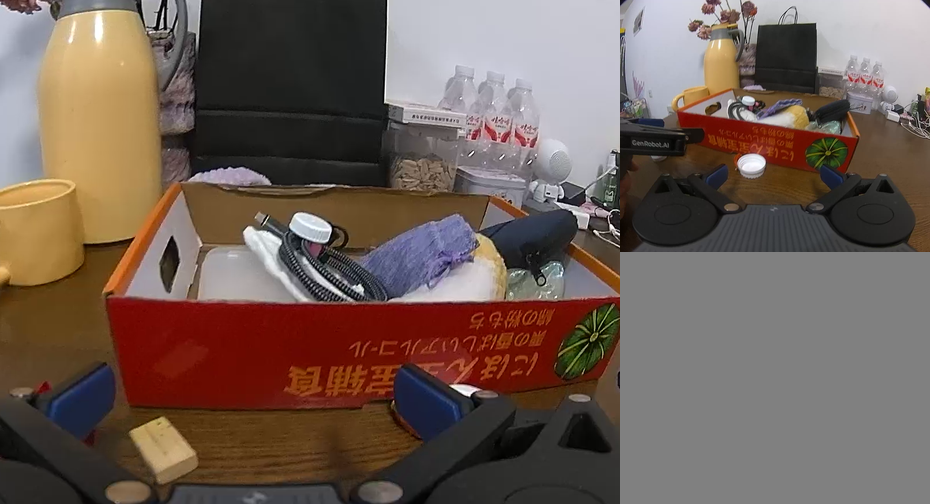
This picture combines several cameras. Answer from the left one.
the yellow mug at (25, 236) depth:
12in
the spot at (132, 141) camera distance:
16in
depth reading for the black pouch at (538, 233):
11in
the yellow thermos jug at (99, 104) camera range:
15in
depth of the black paper bag at (293, 69):
21in
Euclidean the black pouch at (538, 233)–the white-capped bottle at (312, 227):
7in
the brown wooden table at (25, 329) depth:
10in
